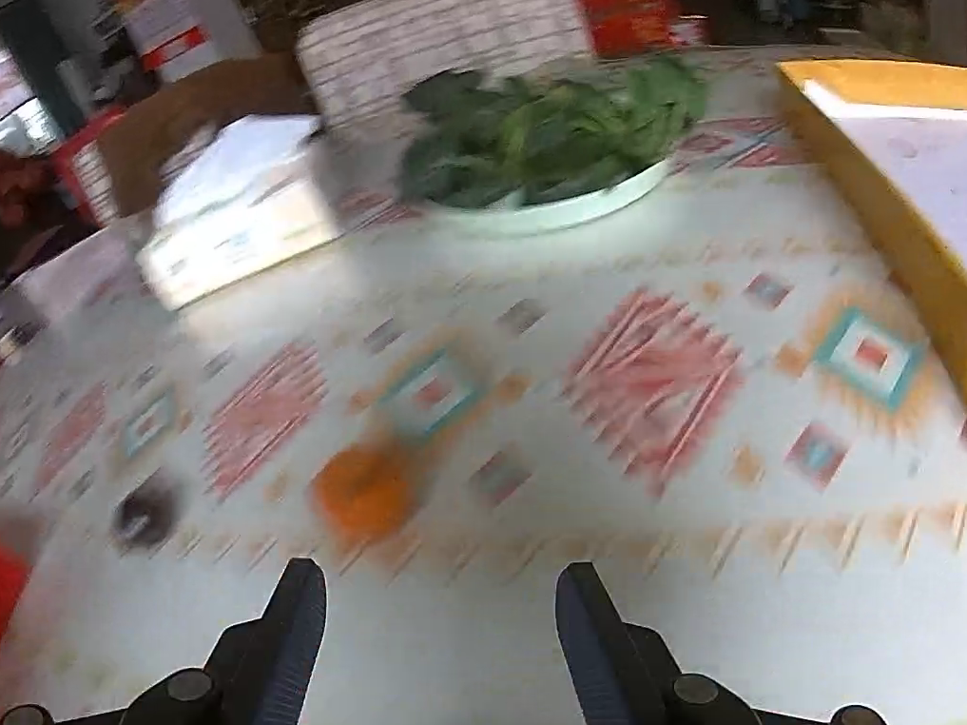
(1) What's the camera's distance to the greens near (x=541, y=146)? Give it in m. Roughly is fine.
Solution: Approx. 0.26 metres
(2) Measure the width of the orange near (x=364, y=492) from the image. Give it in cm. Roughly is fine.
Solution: Approx. 3 centimetres
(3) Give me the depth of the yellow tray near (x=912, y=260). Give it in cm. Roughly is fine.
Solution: Approx. 17 centimetres
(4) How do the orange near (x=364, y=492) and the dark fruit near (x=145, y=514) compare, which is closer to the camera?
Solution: The orange
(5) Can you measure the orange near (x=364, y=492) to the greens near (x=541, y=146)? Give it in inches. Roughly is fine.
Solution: Approx. 8 inches
